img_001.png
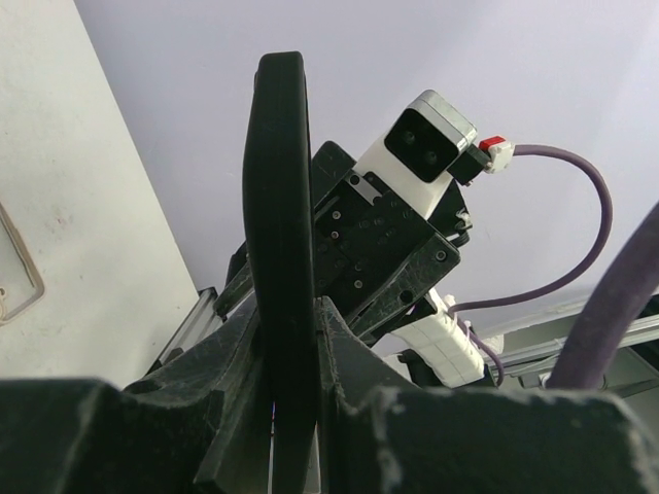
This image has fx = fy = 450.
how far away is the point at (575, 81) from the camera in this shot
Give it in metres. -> Approximately 0.761 m.
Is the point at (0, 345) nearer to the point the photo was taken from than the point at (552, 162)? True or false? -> True.
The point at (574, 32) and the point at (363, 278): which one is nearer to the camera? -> The point at (363, 278).
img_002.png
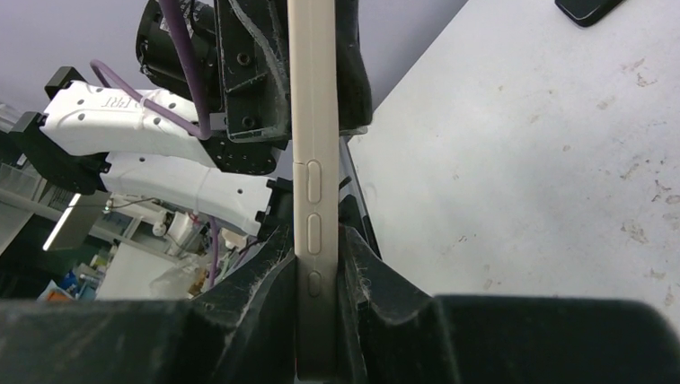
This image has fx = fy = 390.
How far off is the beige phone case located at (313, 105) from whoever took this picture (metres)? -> Approximately 0.101 m.
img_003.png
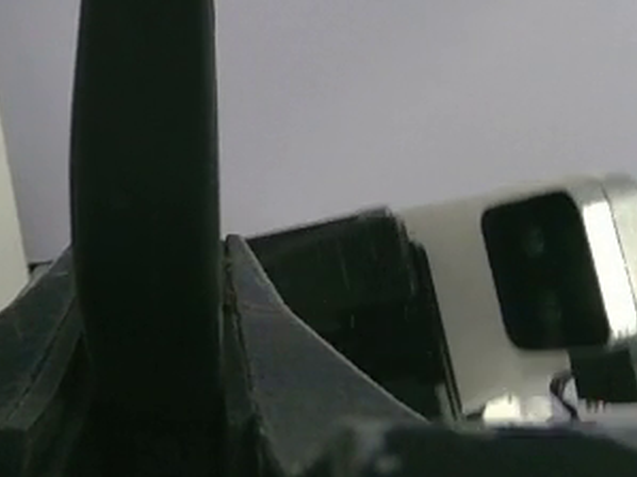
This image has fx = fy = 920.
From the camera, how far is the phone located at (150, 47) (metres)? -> Approximately 0.080 m.
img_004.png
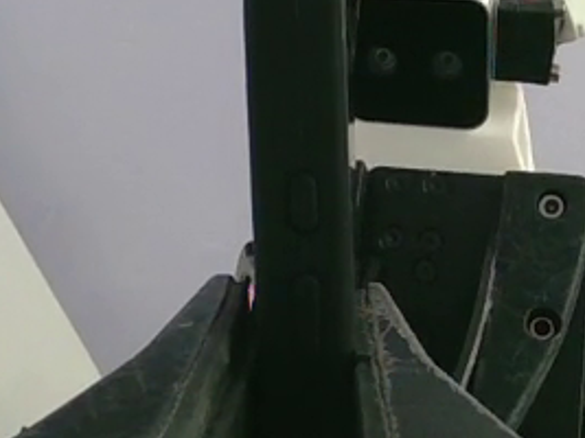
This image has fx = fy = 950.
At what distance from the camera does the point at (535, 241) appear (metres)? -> Approximately 0.223 m.
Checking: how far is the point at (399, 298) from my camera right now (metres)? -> Approximately 0.234 m.
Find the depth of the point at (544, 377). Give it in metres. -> Approximately 0.222 m.
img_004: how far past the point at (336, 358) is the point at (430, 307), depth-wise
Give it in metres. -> Approximately 0.129 m.
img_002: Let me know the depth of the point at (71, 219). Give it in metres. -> Approximately 0.916 m.
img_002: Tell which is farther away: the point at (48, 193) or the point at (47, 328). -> The point at (48, 193).
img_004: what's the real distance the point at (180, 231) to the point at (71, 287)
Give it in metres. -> Approximately 0.104 m.
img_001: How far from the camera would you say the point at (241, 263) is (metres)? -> Approximately 0.280 m.
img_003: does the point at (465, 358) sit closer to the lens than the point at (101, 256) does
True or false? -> False.
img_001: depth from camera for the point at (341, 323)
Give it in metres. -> Approximately 0.113 m.
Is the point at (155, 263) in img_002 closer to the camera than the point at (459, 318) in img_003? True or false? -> False.
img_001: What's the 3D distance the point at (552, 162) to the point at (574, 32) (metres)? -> Approximately 0.211 m.
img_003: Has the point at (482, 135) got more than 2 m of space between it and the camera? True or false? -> False.
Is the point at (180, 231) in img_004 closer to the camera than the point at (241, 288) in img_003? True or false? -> False.
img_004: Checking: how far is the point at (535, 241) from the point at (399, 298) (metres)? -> Approximately 0.036 m.
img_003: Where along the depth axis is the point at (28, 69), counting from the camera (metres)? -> Approximately 0.767 m.
